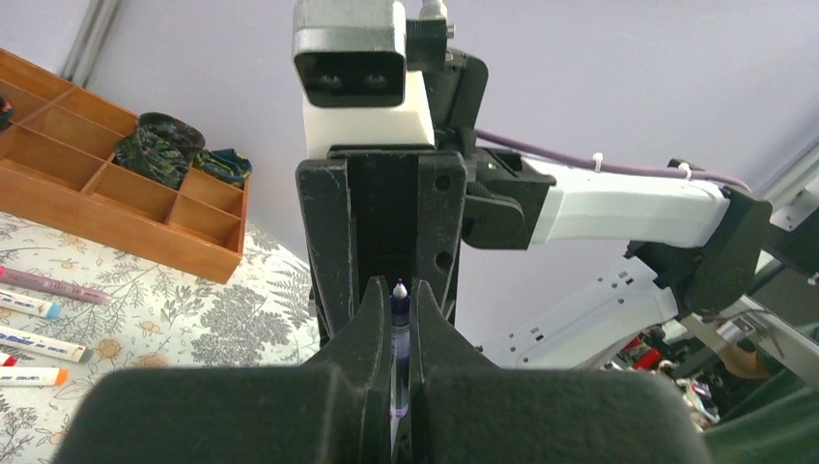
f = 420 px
> I'm trying to figure out which is farther from the gripper's fingertips, the white pen at (29, 342) or the tray at (118, 222). Which is it?
The tray
> would the gripper's fingertips end up beyond the purple pen at (15, 277) after going 20 cm forward?
Yes
> Say right or left: where are the gripper jaws relative to the purple pen at (15, 277) in the photo?
Right
